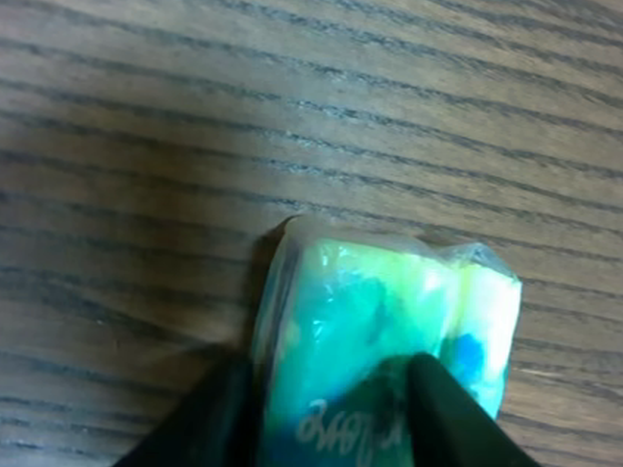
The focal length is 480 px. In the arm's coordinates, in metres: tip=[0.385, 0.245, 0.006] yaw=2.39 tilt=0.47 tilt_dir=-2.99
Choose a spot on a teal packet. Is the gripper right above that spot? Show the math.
Teal packet: at (377, 298)
Spot straight below the gripper: (341, 378)
Gap right in the image: about 0.003 m
Gap up in the image: about 0.019 m
Image right, in the arm's axes = (cos(yaw), sin(yaw)) = (cos(2.39), sin(2.39)) = (-0.731, 0.683)
Image up, in the arm's axes = (-sin(yaw), cos(yaw)) = (-0.683, -0.731)
Move = gap right * image right + gap up * image up = 0.003 * (-0.731, 0.683) + 0.019 * (-0.683, -0.731) = (-0.015, -0.012) m
New position = tip + move = (0.385, 0.245) + (-0.015, -0.012) = (0.370, 0.233) m
Length of the move = sqrt((-0.015)^2 + (-0.012)^2) = 0.019 m
Lined up (within 0.02 m)? 0.019 < 0.02, so yes
